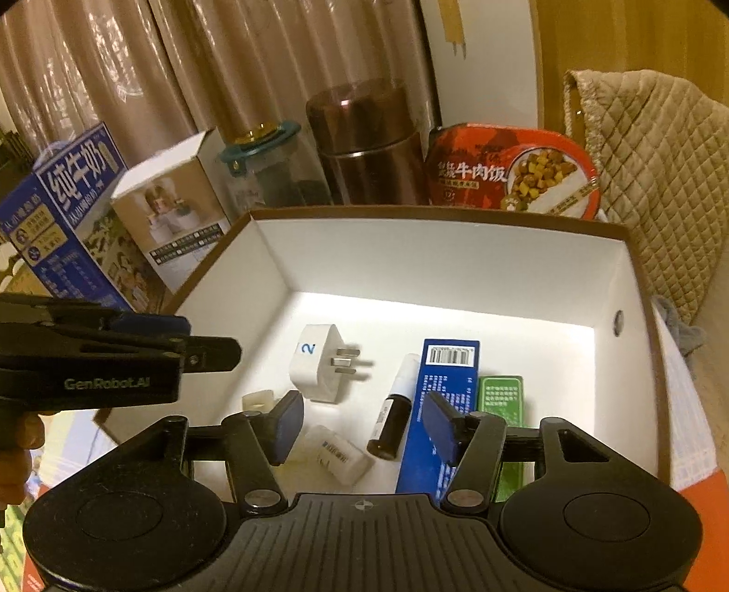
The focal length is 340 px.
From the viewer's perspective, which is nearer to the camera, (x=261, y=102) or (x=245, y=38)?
(x=245, y=38)

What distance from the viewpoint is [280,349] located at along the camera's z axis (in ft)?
1.14

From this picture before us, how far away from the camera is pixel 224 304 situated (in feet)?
1.02

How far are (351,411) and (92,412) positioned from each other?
0.36 meters

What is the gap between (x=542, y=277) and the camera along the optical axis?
10.15 inches

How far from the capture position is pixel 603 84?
298mm

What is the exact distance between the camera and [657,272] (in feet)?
1.52

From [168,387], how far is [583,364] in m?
0.30

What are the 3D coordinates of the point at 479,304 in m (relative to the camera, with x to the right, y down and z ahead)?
(0.107, 0.007, 0.310)

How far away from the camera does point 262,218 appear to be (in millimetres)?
328

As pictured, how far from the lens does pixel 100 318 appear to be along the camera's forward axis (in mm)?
155

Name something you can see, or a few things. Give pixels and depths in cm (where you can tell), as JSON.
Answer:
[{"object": "green packet", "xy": [501, 394], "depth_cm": 20.3}, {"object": "dark spray bottle", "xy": [395, 415], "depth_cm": 24.6}, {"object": "blue carton", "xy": [445, 394]}]

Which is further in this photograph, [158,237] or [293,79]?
[293,79]

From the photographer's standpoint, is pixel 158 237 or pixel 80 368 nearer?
pixel 80 368

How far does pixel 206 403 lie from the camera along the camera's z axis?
292 mm

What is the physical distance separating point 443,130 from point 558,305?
9.11 inches

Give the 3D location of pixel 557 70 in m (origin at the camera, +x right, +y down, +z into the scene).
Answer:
(0.256, -0.307, 0.336)

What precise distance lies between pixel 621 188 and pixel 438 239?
346mm
